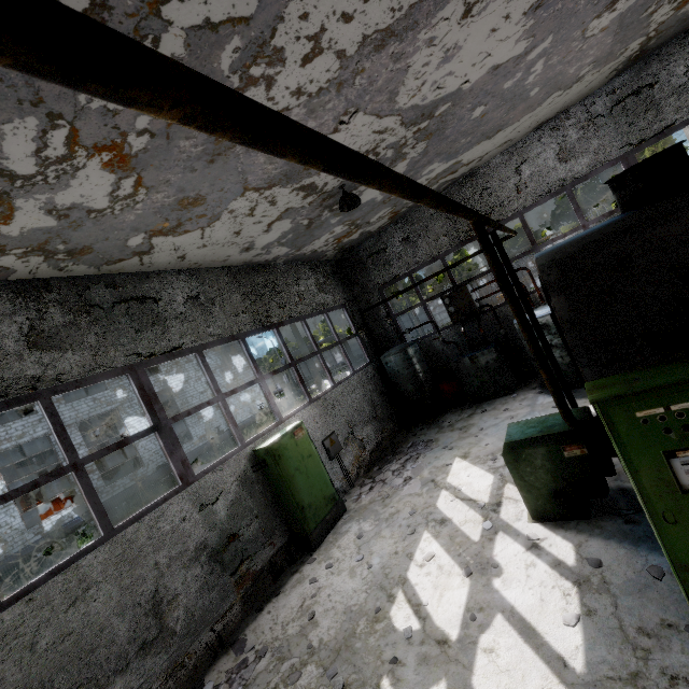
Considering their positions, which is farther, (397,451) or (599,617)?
(397,451)

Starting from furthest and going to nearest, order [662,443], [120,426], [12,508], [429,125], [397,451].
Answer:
[120,426] → [12,508] → [397,451] → [429,125] → [662,443]

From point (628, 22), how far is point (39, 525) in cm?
3343

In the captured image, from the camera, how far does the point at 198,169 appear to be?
4934 mm

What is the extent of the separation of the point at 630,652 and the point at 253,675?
15.6 feet

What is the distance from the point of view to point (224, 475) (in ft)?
22.8

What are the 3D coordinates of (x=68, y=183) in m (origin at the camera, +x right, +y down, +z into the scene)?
(-3.30, -1.92, 4.12)

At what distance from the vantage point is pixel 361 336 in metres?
13.1

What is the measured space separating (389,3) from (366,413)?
985 cm

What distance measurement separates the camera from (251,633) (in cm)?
583

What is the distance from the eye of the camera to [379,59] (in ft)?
14.7

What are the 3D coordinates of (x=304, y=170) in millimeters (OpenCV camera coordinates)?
(-733, -3158, 6258)

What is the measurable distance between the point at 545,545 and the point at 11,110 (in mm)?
7773

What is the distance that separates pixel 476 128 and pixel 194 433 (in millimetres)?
31416

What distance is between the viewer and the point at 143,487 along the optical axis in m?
22.7

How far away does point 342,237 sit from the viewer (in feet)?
37.2

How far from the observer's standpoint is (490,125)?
319 inches

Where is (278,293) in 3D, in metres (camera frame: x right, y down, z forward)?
(-1.97, -1.52, 10.27)

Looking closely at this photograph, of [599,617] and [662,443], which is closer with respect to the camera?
[662,443]

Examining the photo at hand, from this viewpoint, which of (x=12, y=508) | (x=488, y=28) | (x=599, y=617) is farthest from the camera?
(x=12, y=508)

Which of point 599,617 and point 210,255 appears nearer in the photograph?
point 599,617

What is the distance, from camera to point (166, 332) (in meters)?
7.09

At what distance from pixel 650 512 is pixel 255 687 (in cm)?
538
